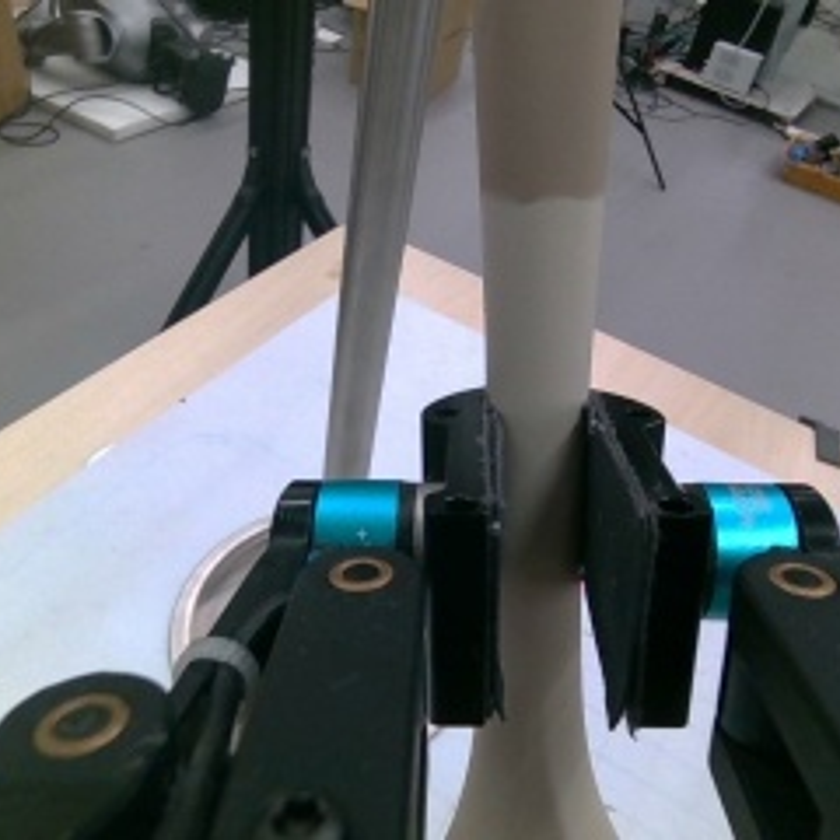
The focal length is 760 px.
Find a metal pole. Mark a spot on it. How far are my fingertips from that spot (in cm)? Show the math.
Where the fingertips would meet: at (526, 469), depth ≈ 11.4 cm
Metal pole: at (393, 134), depth ≈ 20.2 cm
Ahead = object depth - fingertip depth = 20.2 - 11.4 = 8.8 cm
Right of the fingertips ≈ -2.8 cm
Down from the fingertips ≈ -8.3 cm
Straight-line distance = √(ahead² + right² + down²) = √(8.8² + (-2.8)² + (-8.3)²) = 12.4 cm
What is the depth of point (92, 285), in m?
1.542
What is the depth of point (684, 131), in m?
2.901
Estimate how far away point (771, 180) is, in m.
2.711
